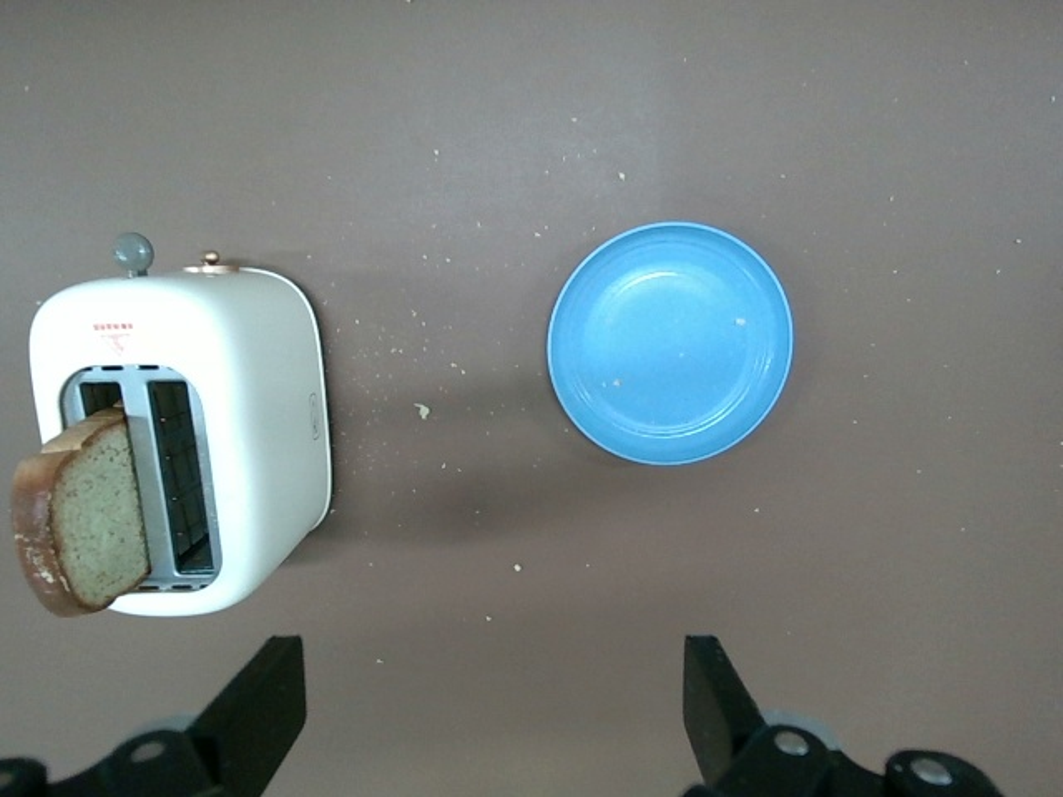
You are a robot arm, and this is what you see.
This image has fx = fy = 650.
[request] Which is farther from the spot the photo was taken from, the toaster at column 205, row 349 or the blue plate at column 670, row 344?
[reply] Looks like the blue plate.
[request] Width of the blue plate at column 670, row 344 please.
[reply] 197 mm wide.
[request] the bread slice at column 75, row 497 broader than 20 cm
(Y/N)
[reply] N.
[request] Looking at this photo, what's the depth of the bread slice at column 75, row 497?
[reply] It's about 351 mm away.
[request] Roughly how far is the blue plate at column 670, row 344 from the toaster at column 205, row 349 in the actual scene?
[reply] It's about 347 mm.
